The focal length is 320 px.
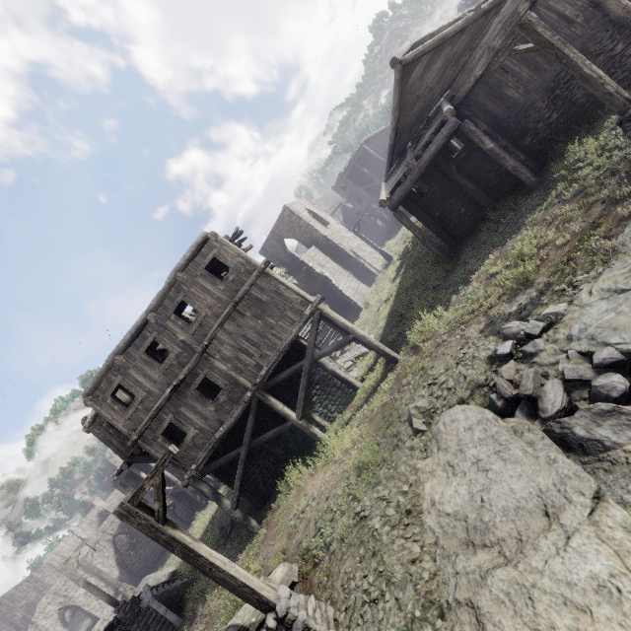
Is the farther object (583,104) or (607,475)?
(583,104)

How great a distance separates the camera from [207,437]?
44.6ft

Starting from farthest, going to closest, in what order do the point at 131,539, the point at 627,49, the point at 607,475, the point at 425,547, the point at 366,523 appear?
the point at 131,539
the point at 627,49
the point at 366,523
the point at 425,547
the point at 607,475

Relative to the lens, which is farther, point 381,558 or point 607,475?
point 381,558

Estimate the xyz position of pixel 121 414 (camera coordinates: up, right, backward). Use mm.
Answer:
(-4250, -8309, -13531)

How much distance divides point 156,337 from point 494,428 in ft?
42.2

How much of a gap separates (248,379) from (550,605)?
11.5 meters

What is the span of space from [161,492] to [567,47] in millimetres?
13782

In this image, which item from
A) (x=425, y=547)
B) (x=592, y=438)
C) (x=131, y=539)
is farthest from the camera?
(x=131, y=539)

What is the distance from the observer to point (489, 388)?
317 inches

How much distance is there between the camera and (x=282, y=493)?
14117 mm

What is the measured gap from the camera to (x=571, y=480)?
184 inches

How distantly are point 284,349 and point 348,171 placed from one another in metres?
35.7

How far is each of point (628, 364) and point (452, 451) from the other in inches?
150

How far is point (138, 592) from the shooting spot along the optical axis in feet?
73.6

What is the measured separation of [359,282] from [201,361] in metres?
19.9

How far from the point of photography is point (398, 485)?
820cm

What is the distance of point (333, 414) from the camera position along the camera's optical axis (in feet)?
52.6

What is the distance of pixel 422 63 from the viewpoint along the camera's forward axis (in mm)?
13820

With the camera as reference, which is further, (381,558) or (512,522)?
(381,558)

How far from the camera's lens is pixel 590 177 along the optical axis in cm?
977

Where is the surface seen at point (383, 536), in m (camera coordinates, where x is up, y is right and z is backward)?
(-4.74, 1.45, -6.75)

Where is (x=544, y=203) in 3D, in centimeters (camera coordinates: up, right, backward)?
(397, 812, -1118)
